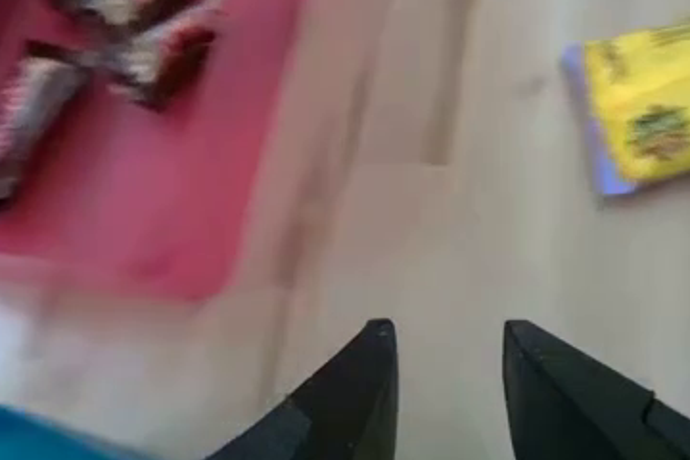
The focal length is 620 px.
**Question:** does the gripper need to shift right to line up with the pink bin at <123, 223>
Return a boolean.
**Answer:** False

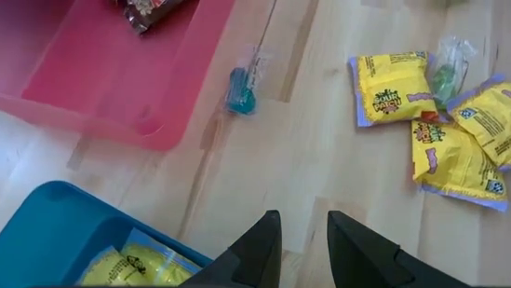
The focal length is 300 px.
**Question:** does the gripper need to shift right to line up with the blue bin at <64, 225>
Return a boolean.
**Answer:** False

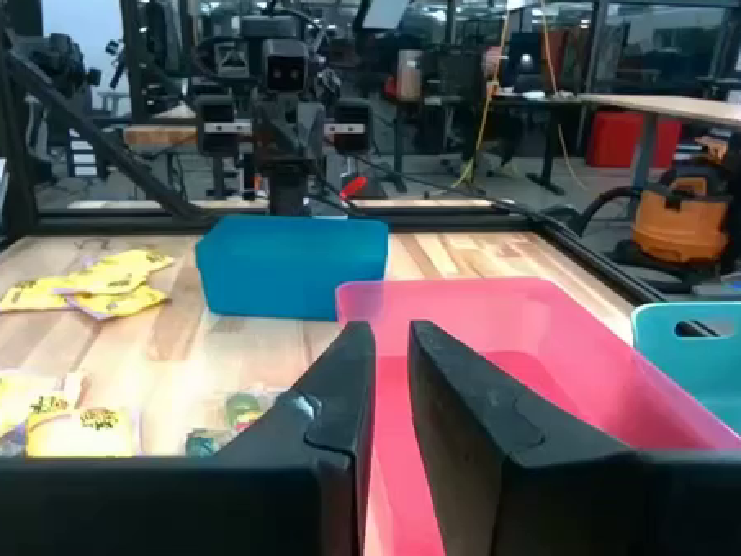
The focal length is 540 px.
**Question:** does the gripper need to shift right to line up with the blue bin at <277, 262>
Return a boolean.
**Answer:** False

